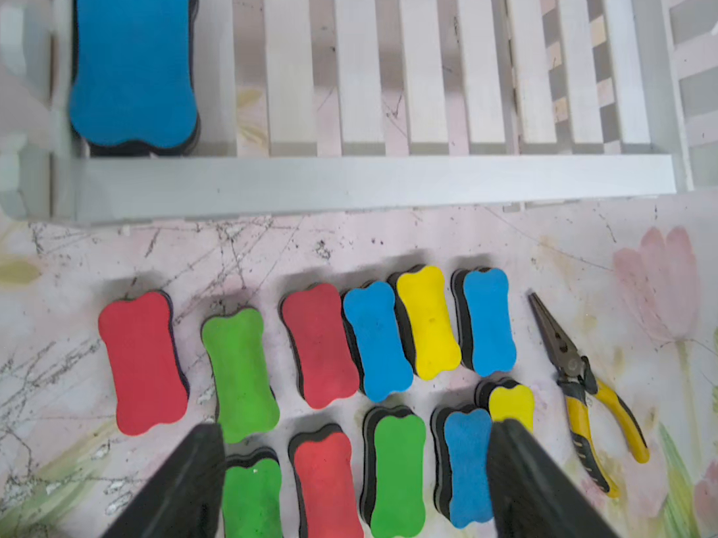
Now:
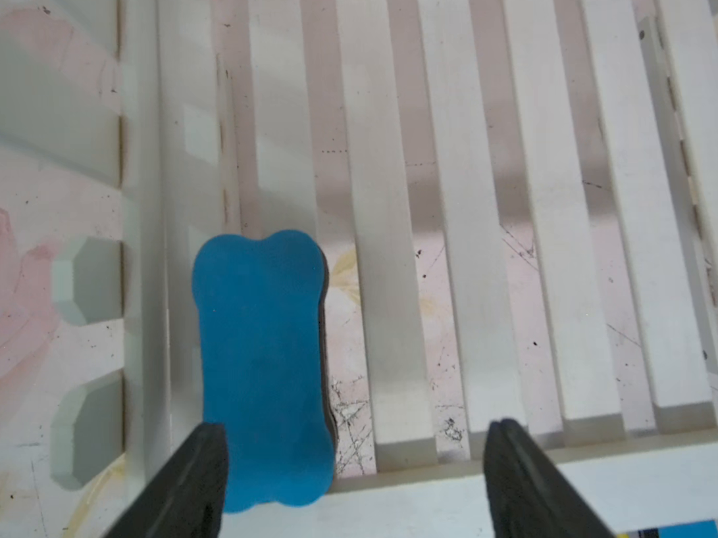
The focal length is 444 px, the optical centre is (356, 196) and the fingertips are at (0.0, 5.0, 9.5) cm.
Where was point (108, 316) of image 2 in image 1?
out of view
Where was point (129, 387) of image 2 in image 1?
[58, 41]
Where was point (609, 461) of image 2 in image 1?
[437, 157]
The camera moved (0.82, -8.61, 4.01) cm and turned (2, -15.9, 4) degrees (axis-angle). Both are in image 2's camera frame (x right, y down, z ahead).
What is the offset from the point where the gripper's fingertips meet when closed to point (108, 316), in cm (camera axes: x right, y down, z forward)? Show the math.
In image 1: out of view, so can't triangulate
Estimated depth ≈ 11.9 cm
Right of the camera ≈ -6.6 cm
Down from the camera ≈ 3.0 cm
From the fingertips = (right, down, depth) - fingertips = (-6.6, 3.0, 11.9) - (0.0, 5.0, 9.5) = (-6.6, -2.0, 2.4) cm
Between the fingers? no
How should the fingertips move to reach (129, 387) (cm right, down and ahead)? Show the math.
In image 1: (58, 41)
Lens distortion: small, but non-square pixels can throw off triangulation
Estimated depth ≈ 12.4 cm
Right of the camera ≈ -6.4 cm
Down from the camera ≈ 5.0 cm
From the fingertips = (right, down, depth) - fingertips = (-6.4, 5.0, 12.4) - (0.0, 5.0, 9.5) = (-6.4, 0.0, 2.9) cm
Between the fingers? no
